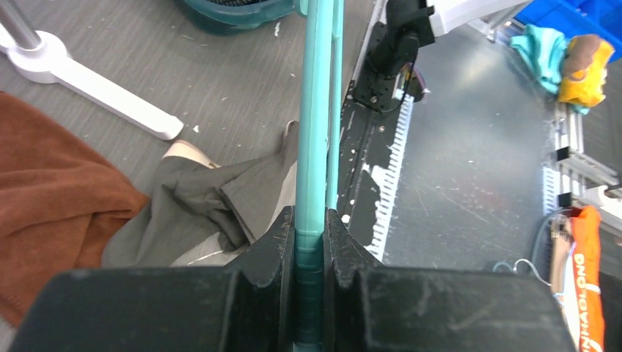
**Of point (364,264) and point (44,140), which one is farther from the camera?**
Point (44,140), by depth.

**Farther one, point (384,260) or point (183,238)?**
Point (384,260), I'd say.

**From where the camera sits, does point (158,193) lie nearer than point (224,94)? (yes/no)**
yes

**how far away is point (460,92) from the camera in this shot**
Somewhere near 25.9 inches.

